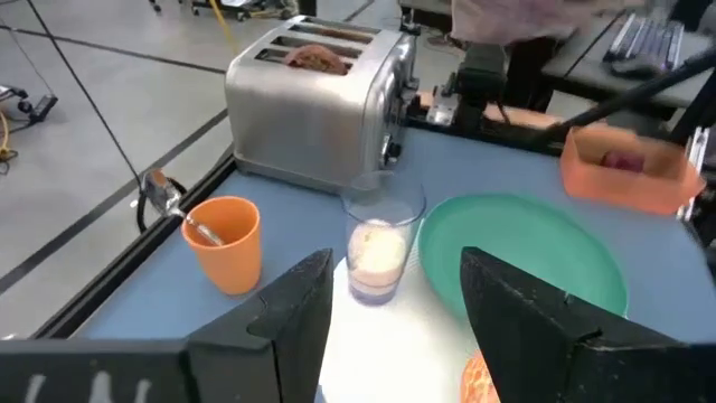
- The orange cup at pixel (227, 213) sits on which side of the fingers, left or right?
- left
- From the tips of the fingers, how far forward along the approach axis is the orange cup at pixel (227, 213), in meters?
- roughly 0.296 m
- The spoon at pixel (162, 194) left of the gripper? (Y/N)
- Y
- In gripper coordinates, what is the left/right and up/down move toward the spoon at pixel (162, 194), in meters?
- left by 0.206 m / down by 0.056 m
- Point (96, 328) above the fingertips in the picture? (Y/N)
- N
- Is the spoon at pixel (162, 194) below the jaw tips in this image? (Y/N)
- N
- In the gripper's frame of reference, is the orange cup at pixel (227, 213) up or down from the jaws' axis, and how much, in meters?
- down by 0.097 m
